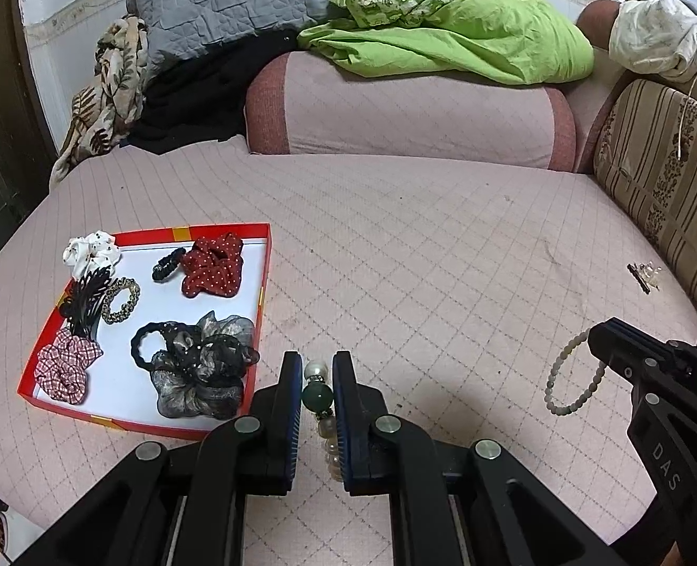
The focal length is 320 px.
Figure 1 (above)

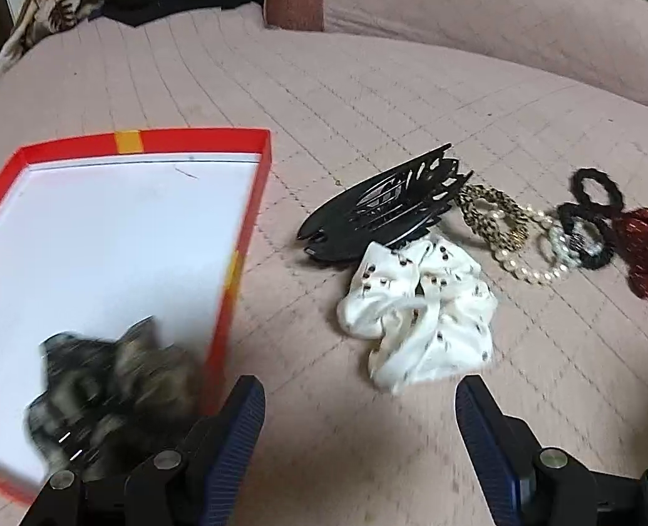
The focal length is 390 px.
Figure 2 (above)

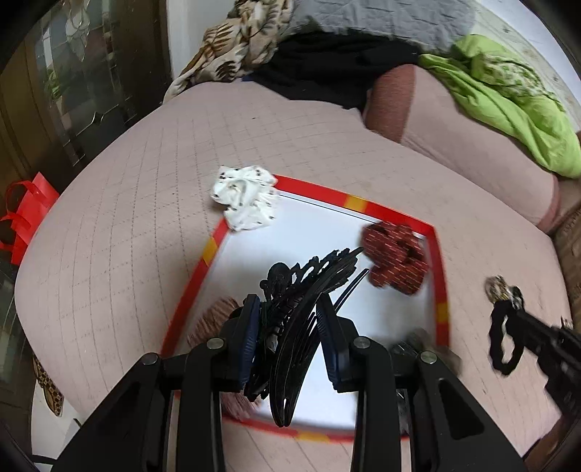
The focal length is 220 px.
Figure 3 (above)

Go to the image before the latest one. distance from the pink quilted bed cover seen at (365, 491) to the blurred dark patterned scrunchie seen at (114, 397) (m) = 0.116
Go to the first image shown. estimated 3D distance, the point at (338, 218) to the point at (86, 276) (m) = 0.345
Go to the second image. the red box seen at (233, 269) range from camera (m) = 0.193
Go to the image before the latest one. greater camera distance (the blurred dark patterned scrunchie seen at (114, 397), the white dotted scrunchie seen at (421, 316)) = white dotted scrunchie
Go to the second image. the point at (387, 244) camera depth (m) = 0.207
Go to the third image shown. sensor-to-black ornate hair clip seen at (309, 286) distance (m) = 0.122
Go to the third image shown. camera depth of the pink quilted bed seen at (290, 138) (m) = 0.383
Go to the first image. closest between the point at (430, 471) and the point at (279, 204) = point at (430, 471)
